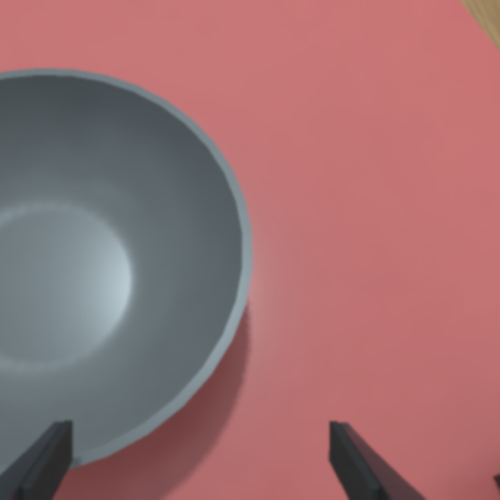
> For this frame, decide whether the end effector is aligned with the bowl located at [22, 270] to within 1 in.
no
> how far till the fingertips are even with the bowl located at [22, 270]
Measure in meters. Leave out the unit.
0.068
